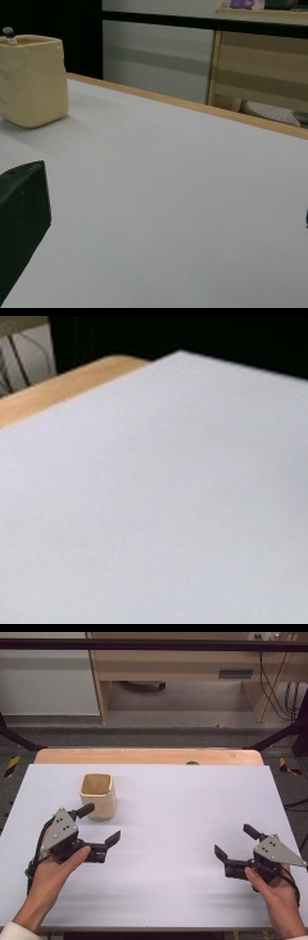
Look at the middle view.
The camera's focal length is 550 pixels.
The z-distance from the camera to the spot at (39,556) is 33.4 cm.
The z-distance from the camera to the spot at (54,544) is 34.6 cm.
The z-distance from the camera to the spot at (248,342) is 137.2 cm.
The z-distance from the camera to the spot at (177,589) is 31.6 cm.
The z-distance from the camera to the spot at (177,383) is 59.1 cm.
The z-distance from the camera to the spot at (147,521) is 37.2 cm.
